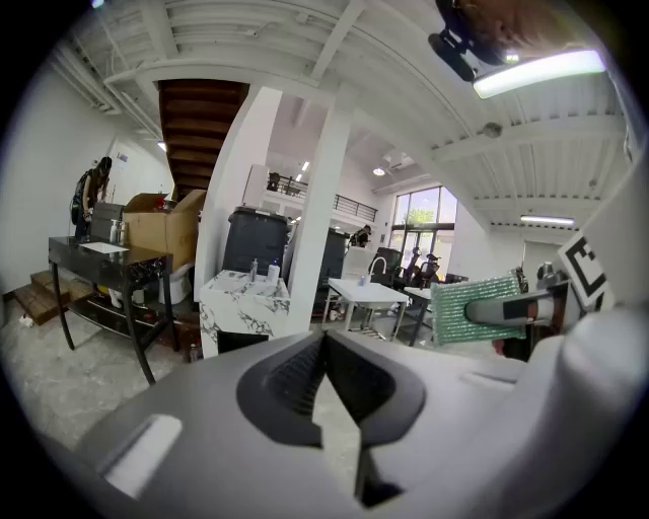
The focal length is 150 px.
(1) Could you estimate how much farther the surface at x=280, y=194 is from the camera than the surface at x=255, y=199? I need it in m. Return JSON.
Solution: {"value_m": 3.50}
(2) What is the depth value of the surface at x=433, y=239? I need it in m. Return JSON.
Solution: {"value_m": 5.17}
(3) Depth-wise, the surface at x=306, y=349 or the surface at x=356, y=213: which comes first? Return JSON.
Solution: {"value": "surface at x=306, y=349"}
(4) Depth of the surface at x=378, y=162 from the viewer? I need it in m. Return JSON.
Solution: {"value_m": 5.70}
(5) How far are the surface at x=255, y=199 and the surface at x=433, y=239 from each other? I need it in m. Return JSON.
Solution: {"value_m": 6.04}
